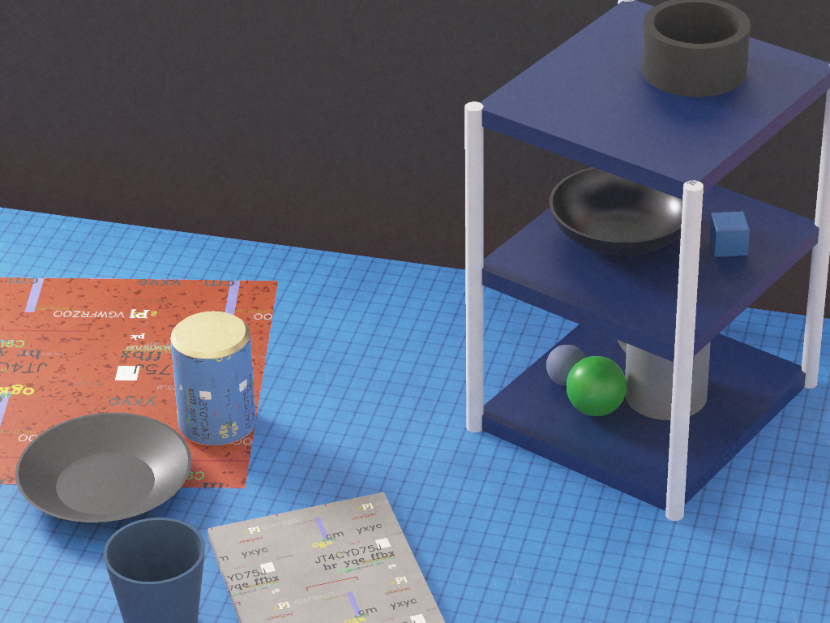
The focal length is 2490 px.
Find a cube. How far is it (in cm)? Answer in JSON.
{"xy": [729, 234], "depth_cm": 225.5}
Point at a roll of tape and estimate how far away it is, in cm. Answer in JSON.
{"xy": [695, 47], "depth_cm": 215.0}
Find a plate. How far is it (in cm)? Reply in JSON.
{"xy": [103, 467], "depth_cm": 232.3}
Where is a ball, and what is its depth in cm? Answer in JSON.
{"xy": [596, 385], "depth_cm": 231.7}
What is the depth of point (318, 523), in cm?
224.1
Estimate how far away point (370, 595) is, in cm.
216.0
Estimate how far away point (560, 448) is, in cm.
231.4
